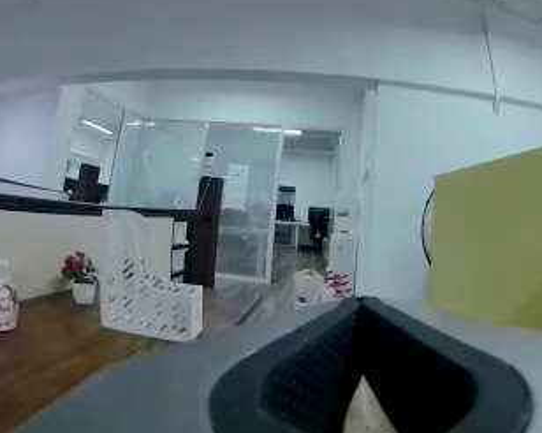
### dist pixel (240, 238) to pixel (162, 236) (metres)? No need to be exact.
2.7 metres

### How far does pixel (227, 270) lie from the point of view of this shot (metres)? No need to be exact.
4.3 metres

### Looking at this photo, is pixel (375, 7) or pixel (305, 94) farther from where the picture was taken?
pixel (305, 94)

